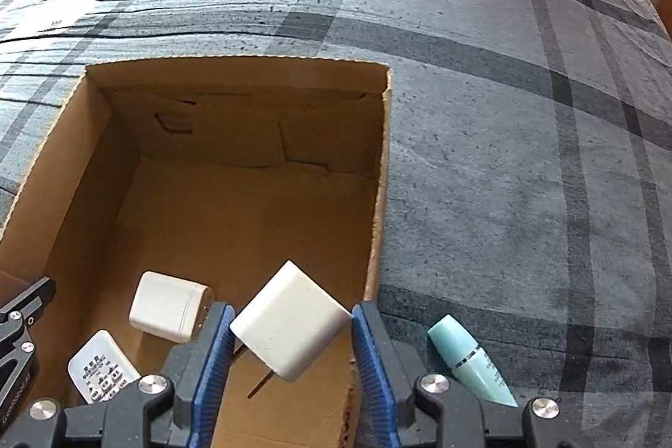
Q: Please compute the straight-line distance between the white remote control seen at (100,369) and the cardboard box seen at (210,171). Tell me briefly.
A: About 7.1 in, straight-line.
Q: Estimate the camera's range to the white remote control seen at (100,369). Tell me briefly.
A: Close to 8.8 in.
Q: Would the white charger seen at (292,319) make it through a 0.5 in-wide passage?
A: no
